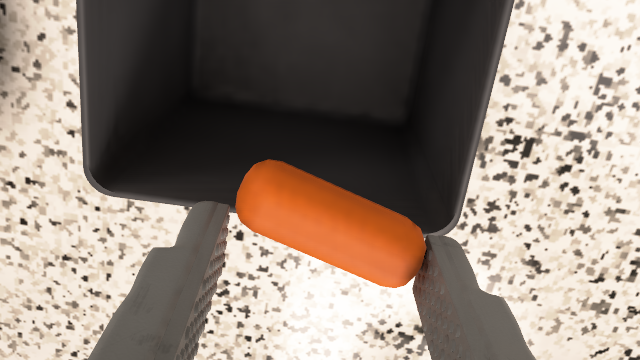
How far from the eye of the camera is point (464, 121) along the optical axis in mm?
186

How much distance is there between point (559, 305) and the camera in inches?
13.74

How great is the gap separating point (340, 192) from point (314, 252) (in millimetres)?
18

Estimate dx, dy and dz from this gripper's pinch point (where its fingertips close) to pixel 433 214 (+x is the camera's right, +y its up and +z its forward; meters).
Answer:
(0.040, 0.008, 0.036)

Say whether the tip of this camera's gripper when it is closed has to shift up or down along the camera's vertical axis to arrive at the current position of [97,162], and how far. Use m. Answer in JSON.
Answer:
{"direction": "up", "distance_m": 0.026}

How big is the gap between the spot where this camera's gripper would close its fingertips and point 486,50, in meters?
0.080

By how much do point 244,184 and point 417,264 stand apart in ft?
0.171

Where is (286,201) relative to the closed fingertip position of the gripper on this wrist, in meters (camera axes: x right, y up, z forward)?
(-0.010, 0.015, -0.020)

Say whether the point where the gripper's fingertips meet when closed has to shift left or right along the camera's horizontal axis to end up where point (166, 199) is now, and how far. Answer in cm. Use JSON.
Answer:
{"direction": "left", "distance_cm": 5.4}

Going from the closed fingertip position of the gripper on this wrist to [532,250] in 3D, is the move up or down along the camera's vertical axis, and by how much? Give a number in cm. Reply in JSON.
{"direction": "down", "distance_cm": 2.3}

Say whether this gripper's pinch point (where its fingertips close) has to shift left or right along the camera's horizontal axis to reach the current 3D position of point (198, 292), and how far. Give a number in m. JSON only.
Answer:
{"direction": "left", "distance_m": 0.027}

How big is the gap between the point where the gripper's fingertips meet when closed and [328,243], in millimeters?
18

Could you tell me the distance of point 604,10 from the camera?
0.922 ft

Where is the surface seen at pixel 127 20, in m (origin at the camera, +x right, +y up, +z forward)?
(-0.071, 0.058, 0.200)

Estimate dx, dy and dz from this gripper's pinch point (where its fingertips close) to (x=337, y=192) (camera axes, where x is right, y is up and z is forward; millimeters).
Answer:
(4, 17, -14)

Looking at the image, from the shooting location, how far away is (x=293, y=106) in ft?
0.996

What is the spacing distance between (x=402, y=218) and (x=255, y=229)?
4.2 centimetres

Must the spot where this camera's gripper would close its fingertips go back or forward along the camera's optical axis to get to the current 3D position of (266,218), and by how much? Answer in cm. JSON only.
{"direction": "back", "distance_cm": 1.9}

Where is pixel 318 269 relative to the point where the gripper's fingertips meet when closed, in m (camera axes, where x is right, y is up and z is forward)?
(-0.002, -0.037, 0.183)

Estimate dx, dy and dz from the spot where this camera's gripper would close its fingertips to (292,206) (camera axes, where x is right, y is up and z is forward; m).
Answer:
(-0.008, 0.013, -0.020)
